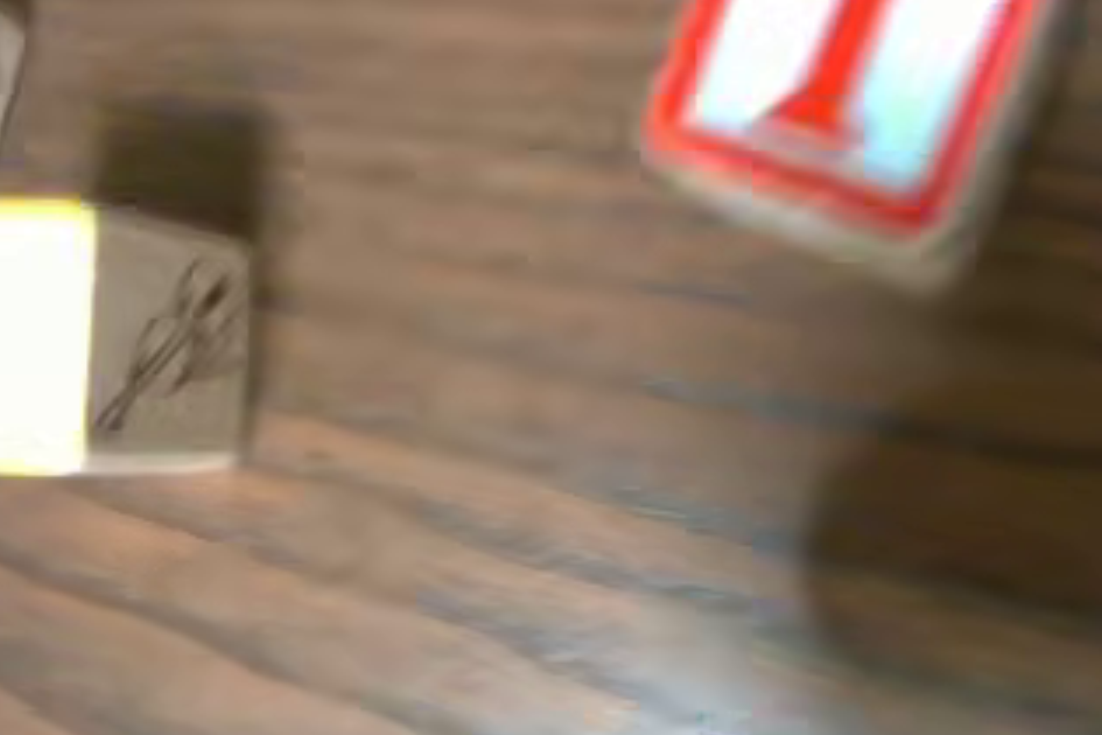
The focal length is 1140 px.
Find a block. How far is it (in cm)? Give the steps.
Pixel: (68, 306)
Opposite edges: (62, 472), (74, 200)
Size in the image = sqrt((74 - 62)^2 + (472 - 200)^2) = 272 px
Physical size: about 3.1 cm
Distance from the camera = focal length * physical size / size in the image = 1140 * 3.1 / 272 = 13.0 cm
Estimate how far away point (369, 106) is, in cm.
14.9
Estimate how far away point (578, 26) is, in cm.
14.0
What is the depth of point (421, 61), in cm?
14.7
